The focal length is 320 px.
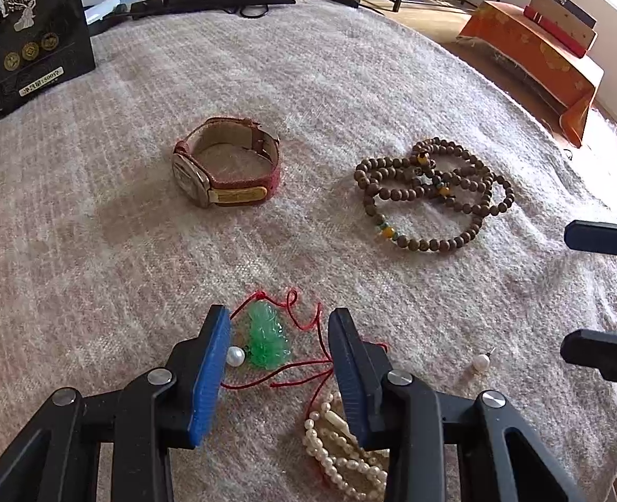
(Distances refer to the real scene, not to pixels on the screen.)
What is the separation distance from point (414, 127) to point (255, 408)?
21.7cm

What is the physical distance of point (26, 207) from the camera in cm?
14.0

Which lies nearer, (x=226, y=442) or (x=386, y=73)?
(x=226, y=442)

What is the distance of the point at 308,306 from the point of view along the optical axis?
146 mm

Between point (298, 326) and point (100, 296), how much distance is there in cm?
9.3

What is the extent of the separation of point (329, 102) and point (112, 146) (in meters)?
0.16

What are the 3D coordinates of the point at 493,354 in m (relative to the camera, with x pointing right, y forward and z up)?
(0.101, 0.149, -0.056)

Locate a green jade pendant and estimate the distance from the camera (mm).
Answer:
[266,338], 132 mm

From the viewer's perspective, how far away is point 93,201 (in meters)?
0.15

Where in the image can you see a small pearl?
[236,357]

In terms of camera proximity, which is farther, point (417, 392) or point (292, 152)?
point (292, 152)

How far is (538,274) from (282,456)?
0.624 ft

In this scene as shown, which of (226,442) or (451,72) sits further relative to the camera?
(451,72)

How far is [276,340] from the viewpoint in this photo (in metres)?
0.13

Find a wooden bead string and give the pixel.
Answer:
(433, 190)

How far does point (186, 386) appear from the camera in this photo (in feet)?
0.24

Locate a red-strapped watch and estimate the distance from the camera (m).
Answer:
(226, 165), 0.178 m

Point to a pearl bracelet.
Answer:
(342, 447)

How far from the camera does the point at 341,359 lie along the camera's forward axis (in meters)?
0.10

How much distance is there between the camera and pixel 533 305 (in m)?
0.17

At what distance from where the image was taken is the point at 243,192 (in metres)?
0.15

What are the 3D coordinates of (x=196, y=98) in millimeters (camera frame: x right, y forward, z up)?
(-80, 206, 110)
